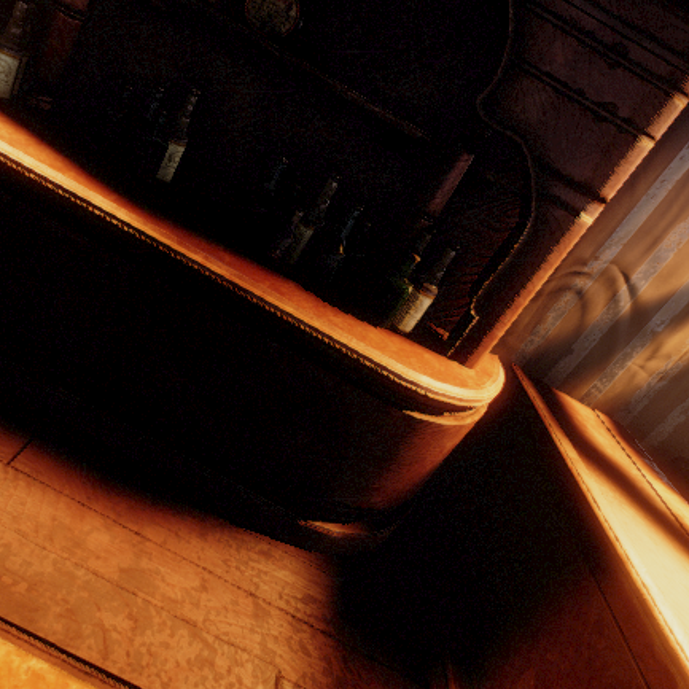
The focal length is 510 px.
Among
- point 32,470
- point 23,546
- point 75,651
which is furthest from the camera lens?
point 32,470

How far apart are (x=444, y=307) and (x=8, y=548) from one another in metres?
2.13

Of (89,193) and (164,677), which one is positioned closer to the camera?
(164,677)

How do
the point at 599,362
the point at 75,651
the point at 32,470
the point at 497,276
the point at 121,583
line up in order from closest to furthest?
the point at 75,651
the point at 121,583
the point at 32,470
the point at 497,276
the point at 599,362

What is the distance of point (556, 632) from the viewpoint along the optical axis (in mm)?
1905

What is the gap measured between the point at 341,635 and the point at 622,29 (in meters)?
2.55

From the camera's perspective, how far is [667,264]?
2.67m

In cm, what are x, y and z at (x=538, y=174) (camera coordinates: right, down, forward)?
(77, -70, 208)

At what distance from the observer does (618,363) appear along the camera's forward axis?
2.91 m

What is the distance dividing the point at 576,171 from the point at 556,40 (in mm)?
504

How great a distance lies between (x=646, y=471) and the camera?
103 inches

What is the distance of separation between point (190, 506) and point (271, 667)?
67 centimetres

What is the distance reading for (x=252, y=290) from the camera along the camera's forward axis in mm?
1916

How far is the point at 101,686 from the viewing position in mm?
1554

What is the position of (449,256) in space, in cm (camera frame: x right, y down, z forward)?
(44, -39, 223)

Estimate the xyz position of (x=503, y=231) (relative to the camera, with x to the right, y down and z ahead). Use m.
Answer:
(0.77, -0.57, 2.56)

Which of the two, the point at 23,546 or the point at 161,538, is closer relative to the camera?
the point at 23,546

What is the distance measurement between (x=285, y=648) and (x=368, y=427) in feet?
2.78

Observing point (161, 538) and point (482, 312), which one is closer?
point (161, 538)

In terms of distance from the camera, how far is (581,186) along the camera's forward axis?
2.12 metres

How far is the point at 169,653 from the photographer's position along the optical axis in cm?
171

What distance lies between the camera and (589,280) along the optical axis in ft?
8.91

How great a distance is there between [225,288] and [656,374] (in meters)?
2.35
